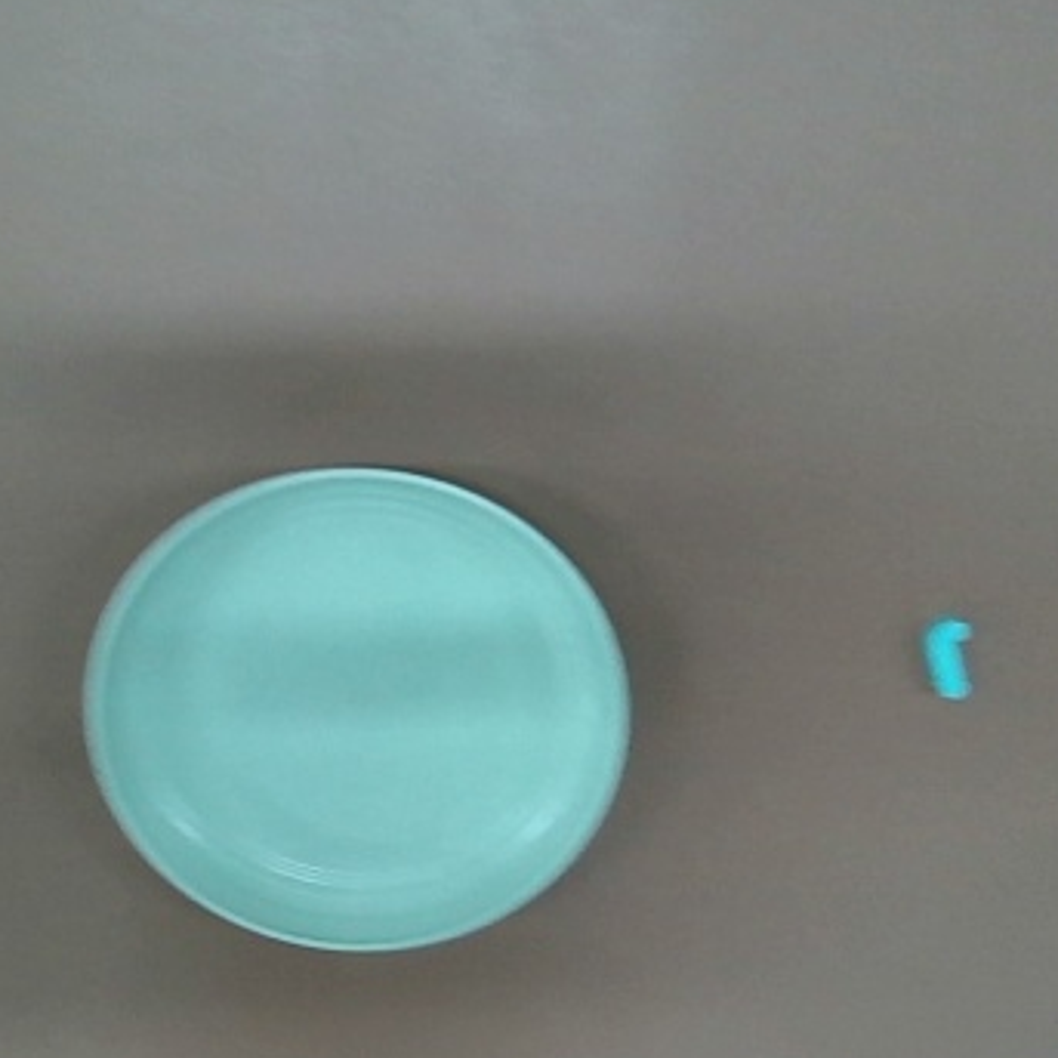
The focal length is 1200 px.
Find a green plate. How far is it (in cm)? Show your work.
Location: (356, 683)
Endpoints: (87, 709), (627, 709)
Span in pixels = 627 - 87 = 540 px
Actual span ~ 20.0 cm
Depth = focal length * actual span / span in pixels = 1200 * 20.0 / 540 = 44.4 cm
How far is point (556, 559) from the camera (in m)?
0.427
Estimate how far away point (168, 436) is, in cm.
42.9
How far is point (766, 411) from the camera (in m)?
0.435
